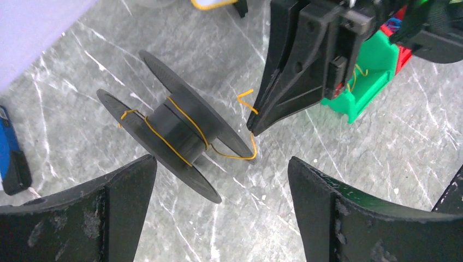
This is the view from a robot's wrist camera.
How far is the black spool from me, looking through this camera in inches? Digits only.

9.3

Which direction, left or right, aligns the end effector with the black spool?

left

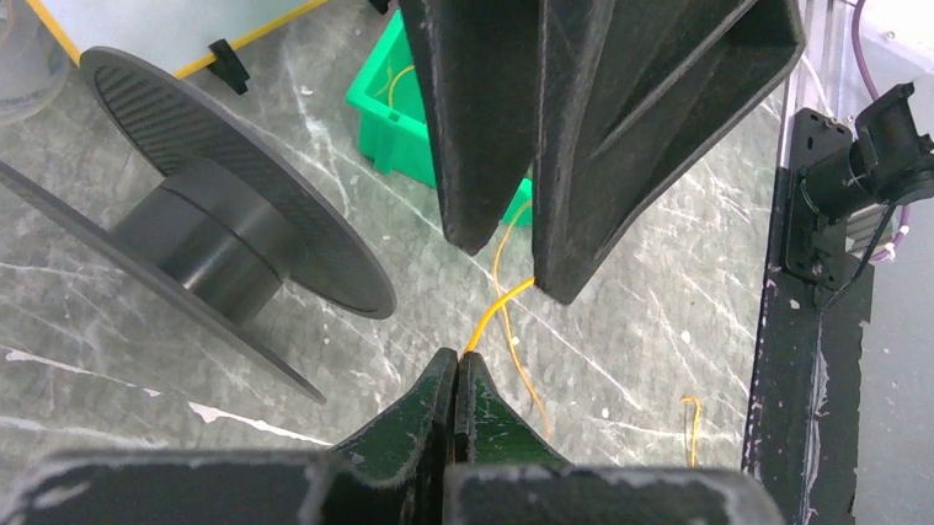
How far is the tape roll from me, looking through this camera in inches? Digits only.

13.8

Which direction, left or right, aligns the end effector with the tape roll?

left

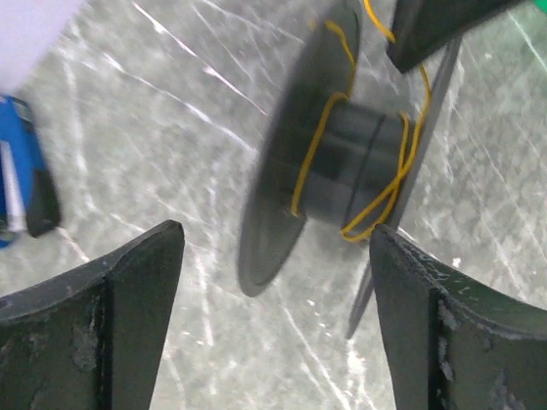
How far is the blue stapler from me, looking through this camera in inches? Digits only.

16.5

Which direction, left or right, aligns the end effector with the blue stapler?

left

